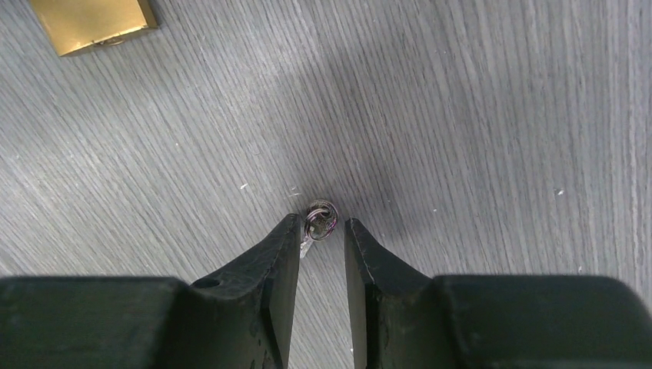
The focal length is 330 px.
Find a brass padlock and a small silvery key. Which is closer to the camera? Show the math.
Brass padlock: pixel (87, 24), depth ≈ 11.2 cm
Small silvery key: pixel (320, 224), depth ≈ 15.1 cm
Compare the depths: 11.2 < 15.1
Closer: brass padlock
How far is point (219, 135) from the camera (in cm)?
13.9
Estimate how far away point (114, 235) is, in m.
0.164
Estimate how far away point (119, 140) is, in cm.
14.2
